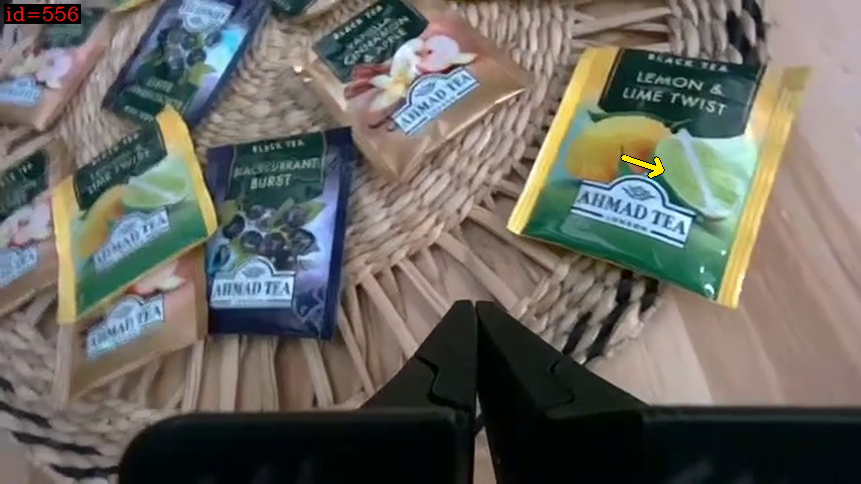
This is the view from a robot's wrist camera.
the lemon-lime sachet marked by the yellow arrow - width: 6.4 centimetres
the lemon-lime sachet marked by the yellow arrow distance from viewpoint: 12.8 centimetres
